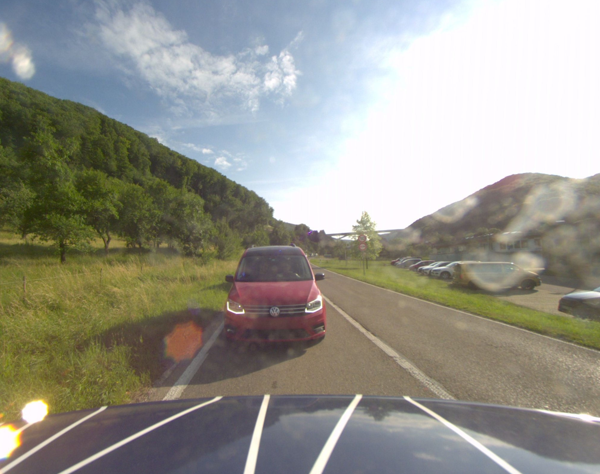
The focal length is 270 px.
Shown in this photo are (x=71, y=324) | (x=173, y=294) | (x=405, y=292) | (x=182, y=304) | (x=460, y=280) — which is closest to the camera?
(x=71, y=324)

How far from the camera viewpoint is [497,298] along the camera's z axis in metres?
17.8

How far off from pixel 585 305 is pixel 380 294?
23.4 feet

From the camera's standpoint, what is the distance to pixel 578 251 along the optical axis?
93.7 feet

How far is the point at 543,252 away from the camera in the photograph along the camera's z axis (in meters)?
35.4

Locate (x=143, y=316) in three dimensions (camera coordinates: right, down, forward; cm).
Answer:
(-433, 216, 685)

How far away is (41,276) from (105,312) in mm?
9083

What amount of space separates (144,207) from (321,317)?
23009 millimetres

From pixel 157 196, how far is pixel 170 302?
873 inches

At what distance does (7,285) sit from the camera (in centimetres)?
970

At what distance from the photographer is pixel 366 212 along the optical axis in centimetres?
3916

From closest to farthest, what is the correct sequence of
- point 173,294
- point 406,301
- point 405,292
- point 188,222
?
point 173,294
point 406,301
point 405,292
point 188,222

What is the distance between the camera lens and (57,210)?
15896mm

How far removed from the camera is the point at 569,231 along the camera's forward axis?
104ft

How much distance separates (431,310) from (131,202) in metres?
24.6

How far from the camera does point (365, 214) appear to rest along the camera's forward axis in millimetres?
39075

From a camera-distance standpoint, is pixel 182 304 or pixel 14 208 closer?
pixel 182 304

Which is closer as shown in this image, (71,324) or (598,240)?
(71,324)

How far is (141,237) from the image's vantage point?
23.6 m

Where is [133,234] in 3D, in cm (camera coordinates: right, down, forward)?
(-1677, -22, 2539)

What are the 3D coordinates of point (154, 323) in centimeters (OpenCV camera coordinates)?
(-342, 200, 583)

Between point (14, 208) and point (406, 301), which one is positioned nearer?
point (406, 301)

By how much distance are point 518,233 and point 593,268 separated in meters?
24.2
